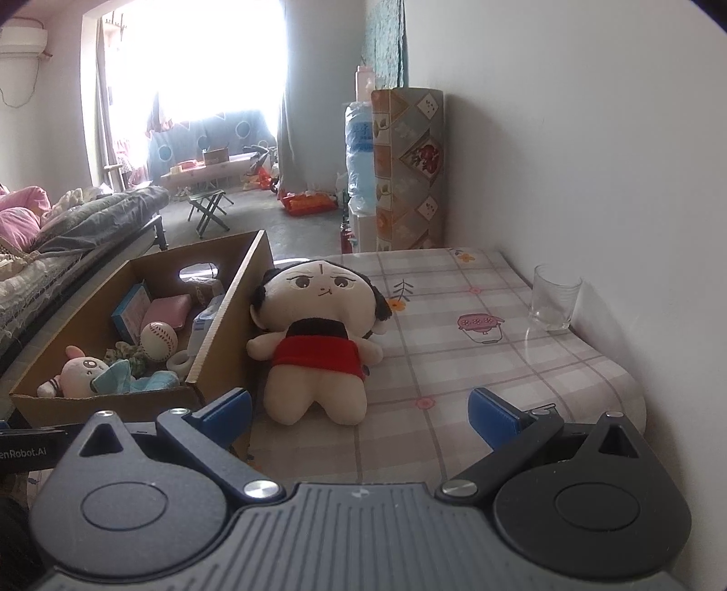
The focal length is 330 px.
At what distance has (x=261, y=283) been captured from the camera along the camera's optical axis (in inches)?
16.45

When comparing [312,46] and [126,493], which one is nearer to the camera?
[126,493]

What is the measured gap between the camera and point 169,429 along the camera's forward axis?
0.238 feet

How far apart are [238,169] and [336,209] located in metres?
0.851

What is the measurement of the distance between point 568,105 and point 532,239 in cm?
25.1

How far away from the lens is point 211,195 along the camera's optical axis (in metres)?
2.143

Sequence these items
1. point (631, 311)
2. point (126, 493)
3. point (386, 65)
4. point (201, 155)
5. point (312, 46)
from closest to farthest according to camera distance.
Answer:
point (126, 493), point (631, 311), point (386, 65), point (312, 46), point (201, 155)

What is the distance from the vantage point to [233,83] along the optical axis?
2916 millimetres

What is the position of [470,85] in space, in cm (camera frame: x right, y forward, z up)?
(25.6, 65.4, 53.0)

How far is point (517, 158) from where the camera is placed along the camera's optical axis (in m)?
0.547

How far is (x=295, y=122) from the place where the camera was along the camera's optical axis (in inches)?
89.66

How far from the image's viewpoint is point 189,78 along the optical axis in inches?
107.12

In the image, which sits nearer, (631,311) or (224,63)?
(631,311)

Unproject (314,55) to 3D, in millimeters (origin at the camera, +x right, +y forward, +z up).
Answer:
(-368, 2015, 1895)

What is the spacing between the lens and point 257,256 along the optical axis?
0.450m

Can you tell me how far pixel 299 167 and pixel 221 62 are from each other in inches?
74.61

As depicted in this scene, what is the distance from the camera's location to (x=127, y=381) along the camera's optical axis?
28.8cm

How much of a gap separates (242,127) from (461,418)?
3.958m

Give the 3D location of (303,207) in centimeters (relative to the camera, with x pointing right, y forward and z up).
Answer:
(-43.2, 235.9, 73.3)

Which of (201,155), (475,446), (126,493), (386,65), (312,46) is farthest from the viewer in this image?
(201,155)

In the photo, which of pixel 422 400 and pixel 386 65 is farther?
pixel 386 65

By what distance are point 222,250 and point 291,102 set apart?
7.340ft

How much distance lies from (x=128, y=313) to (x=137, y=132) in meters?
3.693
